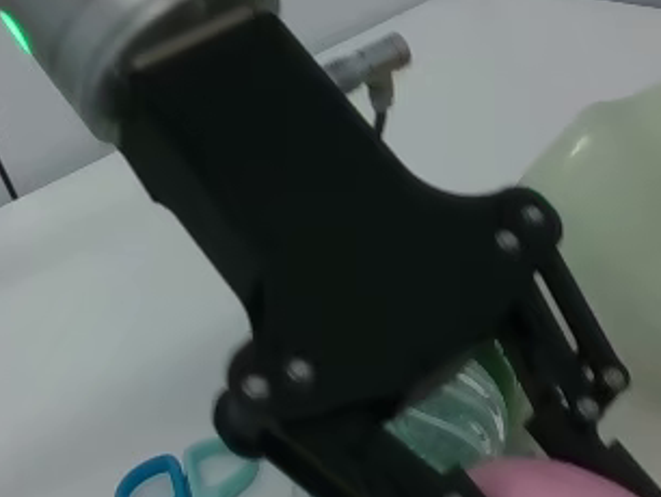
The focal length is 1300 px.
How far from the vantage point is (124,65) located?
284 mm

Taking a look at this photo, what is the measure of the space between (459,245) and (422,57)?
1.812 ft

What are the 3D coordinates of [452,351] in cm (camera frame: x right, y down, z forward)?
(2.5, 2.1, 26.6)

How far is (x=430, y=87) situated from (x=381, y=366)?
20.36 inches

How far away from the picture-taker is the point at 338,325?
263mm

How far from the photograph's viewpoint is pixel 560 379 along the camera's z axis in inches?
11.49

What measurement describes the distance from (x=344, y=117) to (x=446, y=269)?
4.0 centimetres

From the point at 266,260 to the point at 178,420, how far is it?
0.26m

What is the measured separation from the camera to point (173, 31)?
285 millimetres

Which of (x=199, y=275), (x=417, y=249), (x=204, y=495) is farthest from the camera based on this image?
(x=199, y=275)

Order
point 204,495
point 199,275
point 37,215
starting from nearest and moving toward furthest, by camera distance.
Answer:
1. point 204,495
2. point 199,275
3. point 37,215

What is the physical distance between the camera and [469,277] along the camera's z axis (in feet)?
0.90

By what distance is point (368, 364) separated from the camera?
0.855ft

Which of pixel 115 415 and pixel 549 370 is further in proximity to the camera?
pixel 115 415

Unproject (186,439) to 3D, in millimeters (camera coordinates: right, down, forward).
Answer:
(-55, 74, 502)

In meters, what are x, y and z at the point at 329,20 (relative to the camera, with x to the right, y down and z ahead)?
(-0.001, -0.155, 0.893)

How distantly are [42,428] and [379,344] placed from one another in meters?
0.32

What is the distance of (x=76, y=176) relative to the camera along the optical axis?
2.731 ft

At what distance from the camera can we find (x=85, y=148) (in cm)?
86.0

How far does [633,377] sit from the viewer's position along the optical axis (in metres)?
0.44

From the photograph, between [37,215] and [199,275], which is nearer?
[199,275]

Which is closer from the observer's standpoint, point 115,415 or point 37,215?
point 115,415

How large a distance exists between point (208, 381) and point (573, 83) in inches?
10.83
